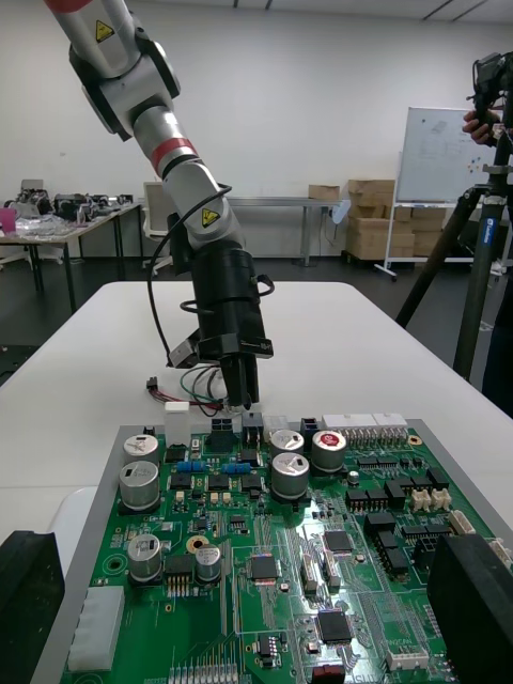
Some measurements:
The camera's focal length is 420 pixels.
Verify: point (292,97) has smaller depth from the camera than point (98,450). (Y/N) N
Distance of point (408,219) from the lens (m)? 4.84
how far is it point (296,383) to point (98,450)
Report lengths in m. 0.30
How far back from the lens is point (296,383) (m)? 0.64
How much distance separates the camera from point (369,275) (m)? 4.76
